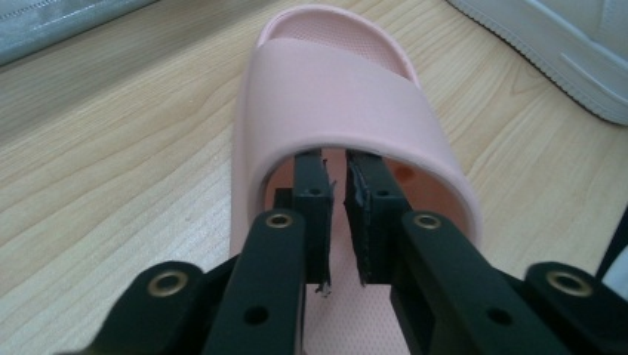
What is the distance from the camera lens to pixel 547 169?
0.209m

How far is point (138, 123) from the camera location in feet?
0.567

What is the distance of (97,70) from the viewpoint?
0.182m

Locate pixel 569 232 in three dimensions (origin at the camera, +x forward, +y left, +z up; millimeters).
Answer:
(191, -153, -33)

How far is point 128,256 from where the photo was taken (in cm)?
14.5

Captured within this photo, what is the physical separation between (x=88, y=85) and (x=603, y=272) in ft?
1.021

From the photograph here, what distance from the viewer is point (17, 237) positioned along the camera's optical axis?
14.0 centimetres

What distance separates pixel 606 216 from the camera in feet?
0.660

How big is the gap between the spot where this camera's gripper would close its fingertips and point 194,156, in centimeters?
9.3

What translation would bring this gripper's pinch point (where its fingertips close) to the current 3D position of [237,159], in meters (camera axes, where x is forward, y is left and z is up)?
(0.059, 0.044, 0.005)

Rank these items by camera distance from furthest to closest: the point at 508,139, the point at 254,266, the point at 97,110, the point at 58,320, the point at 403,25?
the point at 403,25 > the point at 508,139 > the point at 97,110 > the point at 58,320 > the point at 254,266

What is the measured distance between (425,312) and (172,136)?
15.3 cm

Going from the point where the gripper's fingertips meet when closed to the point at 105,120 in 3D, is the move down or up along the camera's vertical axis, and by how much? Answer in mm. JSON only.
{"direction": "up", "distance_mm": 26}

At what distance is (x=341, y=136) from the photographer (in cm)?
9.6

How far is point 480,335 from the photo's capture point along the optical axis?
0.048 meters

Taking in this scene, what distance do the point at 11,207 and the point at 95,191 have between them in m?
0.034

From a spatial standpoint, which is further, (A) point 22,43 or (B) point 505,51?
(B) point 505,51

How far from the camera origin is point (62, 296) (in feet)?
0.440

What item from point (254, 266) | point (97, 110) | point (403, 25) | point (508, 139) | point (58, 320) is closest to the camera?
point (254, 266)

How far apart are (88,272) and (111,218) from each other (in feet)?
0.083

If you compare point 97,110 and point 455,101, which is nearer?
point 97,110

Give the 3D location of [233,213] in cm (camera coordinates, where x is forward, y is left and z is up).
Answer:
(16.0, 4.0, -1.8)

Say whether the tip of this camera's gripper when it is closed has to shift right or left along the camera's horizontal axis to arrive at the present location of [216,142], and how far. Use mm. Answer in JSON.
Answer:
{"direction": "left", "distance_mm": 58}

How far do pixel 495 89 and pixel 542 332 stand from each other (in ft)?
0.740

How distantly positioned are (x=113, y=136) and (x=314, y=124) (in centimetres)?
12.5

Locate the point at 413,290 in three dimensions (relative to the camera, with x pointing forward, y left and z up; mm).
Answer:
(74, -23, -26)

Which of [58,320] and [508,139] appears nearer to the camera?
[58,320]
